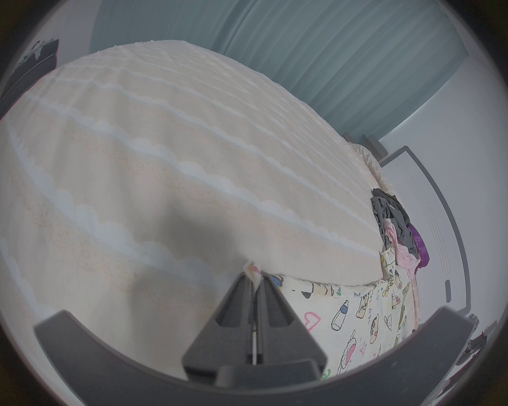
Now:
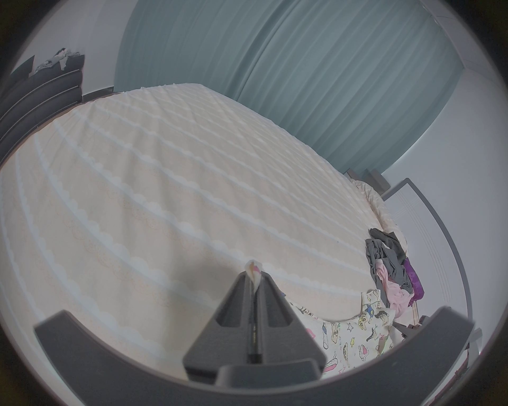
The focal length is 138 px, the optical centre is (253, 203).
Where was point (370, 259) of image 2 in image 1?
[378, 218]
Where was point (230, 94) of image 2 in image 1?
[217, 48]
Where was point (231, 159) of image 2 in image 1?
[215, 89]
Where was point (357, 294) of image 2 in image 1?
[374, 254]
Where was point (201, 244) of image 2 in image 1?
[163, 167]
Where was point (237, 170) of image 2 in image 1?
[223, 98]
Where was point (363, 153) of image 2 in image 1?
[361, 117]
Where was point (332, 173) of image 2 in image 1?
[331, 130]
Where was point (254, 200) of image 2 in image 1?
[246, 127]
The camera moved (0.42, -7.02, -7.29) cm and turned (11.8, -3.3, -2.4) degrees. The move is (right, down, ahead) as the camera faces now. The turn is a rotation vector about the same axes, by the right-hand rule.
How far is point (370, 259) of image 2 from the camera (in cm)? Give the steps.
Same point in image 1: (378, 218)
Lens distortion: too large to triangulate
Depth by eye ≈ 39.9 cm
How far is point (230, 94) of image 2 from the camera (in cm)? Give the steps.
Same point in image 1: (217, 48)
Lens distortion: too large to triangulate
Depth by eye ≈ 96.7 cm
